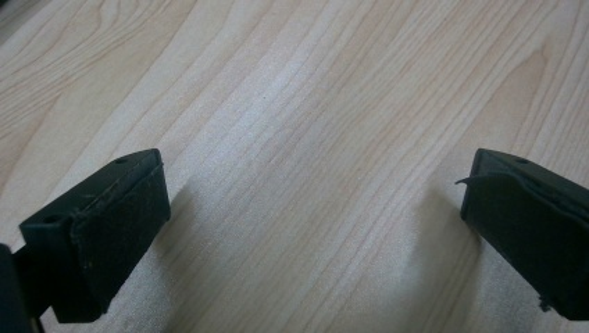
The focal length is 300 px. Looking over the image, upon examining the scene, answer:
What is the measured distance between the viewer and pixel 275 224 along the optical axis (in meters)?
0.094

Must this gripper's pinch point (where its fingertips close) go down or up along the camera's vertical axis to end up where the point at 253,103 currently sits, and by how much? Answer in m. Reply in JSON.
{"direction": "up", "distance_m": 0.025}

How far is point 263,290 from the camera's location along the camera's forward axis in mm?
87

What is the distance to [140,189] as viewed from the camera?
0.233 ft

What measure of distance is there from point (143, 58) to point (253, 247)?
8.6cm

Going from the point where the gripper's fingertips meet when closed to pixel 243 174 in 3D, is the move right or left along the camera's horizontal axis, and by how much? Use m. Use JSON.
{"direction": "left", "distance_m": 0.027}

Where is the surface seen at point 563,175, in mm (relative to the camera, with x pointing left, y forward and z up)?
(-91, 102, -3)

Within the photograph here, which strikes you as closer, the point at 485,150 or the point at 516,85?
the point at 485,150

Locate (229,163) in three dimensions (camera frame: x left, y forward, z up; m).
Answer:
(0.022, 0.101, 0.001)

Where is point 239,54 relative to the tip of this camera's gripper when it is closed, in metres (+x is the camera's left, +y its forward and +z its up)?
(0.032, 0.008, 0.046)

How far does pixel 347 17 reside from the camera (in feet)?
0.419

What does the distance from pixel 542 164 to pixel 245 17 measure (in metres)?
0.126

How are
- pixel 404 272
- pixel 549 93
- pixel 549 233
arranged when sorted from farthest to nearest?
pixel 549 93 → pixel 404 272 → pixel 549 233

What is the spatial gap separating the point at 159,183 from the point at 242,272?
0.035m

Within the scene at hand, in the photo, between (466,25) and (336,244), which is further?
(466,25)

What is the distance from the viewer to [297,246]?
9.2 centimetres

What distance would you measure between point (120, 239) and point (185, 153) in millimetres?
44

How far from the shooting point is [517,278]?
8.9 centimetres

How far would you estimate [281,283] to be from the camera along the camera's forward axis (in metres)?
0.087

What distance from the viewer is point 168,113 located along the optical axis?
4.28 inches

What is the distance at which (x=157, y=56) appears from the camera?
0.390 ft

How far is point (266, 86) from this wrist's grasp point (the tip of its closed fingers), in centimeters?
3.8

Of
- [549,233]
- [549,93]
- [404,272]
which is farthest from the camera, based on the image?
[549,93]

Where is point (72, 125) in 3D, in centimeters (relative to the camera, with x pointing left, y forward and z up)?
(7.9, 10.7, 1.5)

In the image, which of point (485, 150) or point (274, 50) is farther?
point (274, 50)

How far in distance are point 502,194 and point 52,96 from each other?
150 mm

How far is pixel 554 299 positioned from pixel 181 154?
105mm
